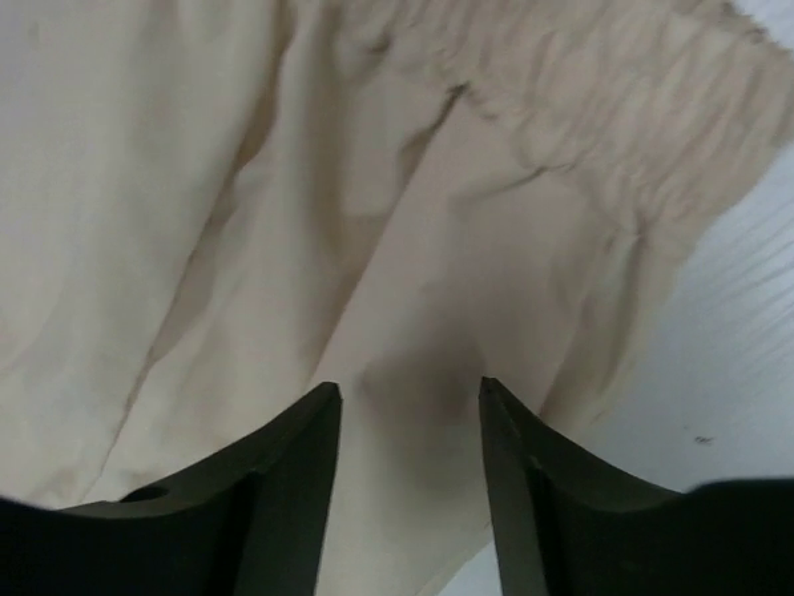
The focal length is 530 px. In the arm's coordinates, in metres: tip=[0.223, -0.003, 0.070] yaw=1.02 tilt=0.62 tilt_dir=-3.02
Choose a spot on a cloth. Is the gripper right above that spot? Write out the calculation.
Cloth: pixel (397, 200)
Going straight down, the gripper lands at: (445, 352)
Error right in the image ≈ -0.021 m
Error up in the image ≈ 0.046 m
Image right, in the arm's axes = (cos(yaw), sin(yaw)) = (cos(1.02), sin(1.02)) = (0.523, 0.852)
Image up, in the arm's axes = (-sin(yaw), cos(yaw)) = (-0.852, 0.523)
Move = error right × image right + error up × image up = -0.021 × (0.523, 0.852) + 0.046 × (-0.852, 0.523) = (-0.050, 0.006) m
Goal = tip + move = (0.223, -0.003) + (-0.050, 0.006) = (0.173, 0.003) m
Length of the move = √((-0.050)² + 0.006²) = 0.050 m
Lined up (within 0.02 m)? 0.050 ≥ 0.02, so no
